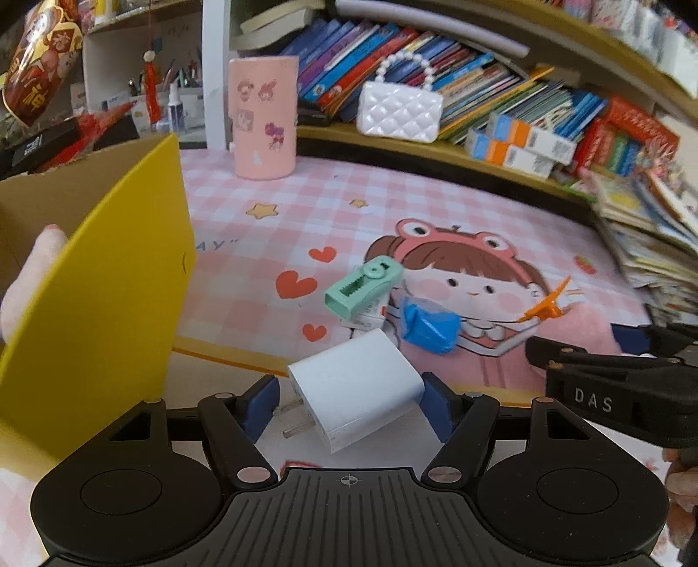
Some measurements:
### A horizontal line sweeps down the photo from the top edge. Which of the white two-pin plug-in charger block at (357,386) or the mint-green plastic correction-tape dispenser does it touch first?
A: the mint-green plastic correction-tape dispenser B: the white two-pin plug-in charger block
A

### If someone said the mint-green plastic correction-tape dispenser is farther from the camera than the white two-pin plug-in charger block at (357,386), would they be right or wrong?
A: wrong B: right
B

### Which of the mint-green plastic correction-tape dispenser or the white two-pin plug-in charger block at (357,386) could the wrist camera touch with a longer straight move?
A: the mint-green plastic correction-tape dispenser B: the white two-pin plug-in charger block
A

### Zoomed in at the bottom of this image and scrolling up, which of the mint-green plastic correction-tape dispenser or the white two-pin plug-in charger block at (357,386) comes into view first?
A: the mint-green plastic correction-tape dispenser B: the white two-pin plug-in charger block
B

